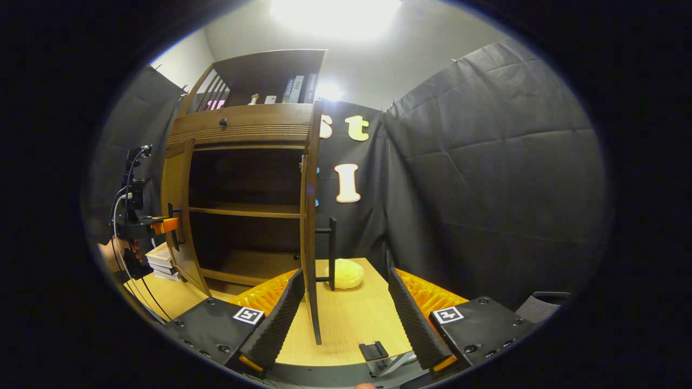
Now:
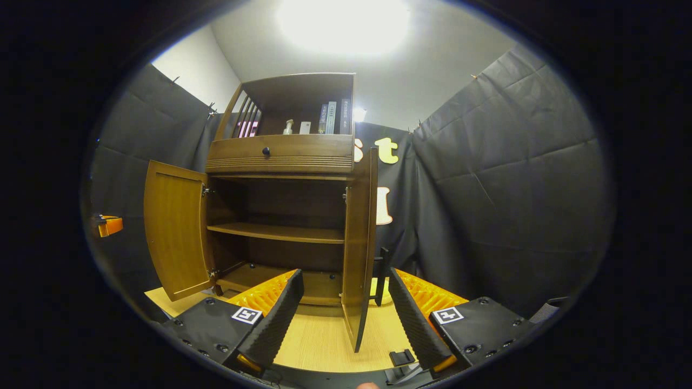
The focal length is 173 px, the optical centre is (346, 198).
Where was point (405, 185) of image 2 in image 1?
[375, 163]
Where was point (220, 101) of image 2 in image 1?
[192, 82]
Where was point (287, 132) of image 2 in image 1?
[250, 105]
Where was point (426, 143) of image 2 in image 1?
[398, 121]
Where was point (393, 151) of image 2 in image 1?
[364, 129]
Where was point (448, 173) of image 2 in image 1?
[419, 151]
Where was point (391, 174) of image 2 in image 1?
[360, 151]
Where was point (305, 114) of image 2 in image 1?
[272, 90]
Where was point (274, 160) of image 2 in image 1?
[230, 130]
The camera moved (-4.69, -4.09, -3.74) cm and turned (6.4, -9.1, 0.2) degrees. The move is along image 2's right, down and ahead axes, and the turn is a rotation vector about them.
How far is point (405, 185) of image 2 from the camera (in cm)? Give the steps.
In image 1: (375, 163)
Lens distortion: small
With the camera's turn undone = (375, 163) rotated by (-6.4, 9.1, -0.2) degrees = (403, 182)
Parallax in y = 182 − 185 = -3 px, too small to triangulate
Depth by eye ≈ 138.0 cm
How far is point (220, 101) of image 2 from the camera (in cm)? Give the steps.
In image 1: (192, 82)
Lens distortion: too large to triangulate
Depth by eye ≈ 103.2 cm
